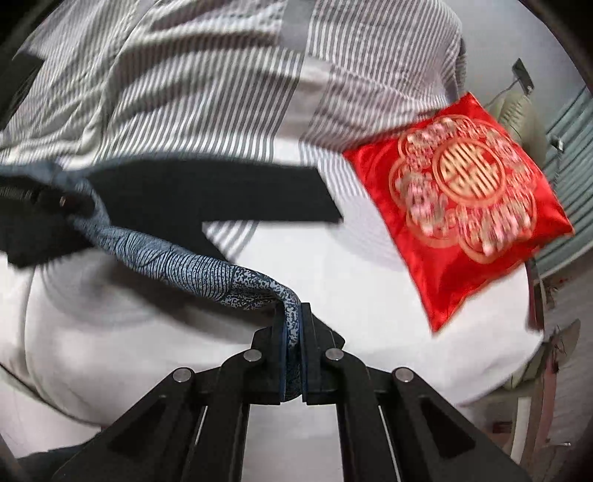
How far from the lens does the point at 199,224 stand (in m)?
0.265

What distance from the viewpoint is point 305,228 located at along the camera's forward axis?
0.313m

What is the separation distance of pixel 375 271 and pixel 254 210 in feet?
0.626

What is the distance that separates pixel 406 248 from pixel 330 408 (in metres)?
0.269

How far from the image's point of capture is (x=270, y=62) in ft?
0.961

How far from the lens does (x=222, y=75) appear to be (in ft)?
0.964

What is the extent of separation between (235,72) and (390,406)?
450mm

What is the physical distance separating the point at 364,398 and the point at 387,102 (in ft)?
1.694

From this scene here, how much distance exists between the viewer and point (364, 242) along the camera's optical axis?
33.8 centimetres

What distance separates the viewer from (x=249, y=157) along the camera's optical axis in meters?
0.367

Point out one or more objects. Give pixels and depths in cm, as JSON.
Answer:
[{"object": "quilt", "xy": [222, 74], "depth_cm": 29.3}, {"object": "white bed", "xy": [352, 289], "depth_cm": 28.9}, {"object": "cushion", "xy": [463, 200], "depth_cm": 28.2}]

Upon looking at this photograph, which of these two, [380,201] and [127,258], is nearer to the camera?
[127,258]

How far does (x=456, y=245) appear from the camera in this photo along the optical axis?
0.944 ft

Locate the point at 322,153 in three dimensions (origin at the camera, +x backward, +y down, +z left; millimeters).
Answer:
(-451, -211, -69)

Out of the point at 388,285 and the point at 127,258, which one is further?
the point at 388,285

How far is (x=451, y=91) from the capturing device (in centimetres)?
37.7

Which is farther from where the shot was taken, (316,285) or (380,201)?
(380,201)

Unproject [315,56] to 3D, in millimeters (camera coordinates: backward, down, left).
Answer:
(-299, -356, -45)
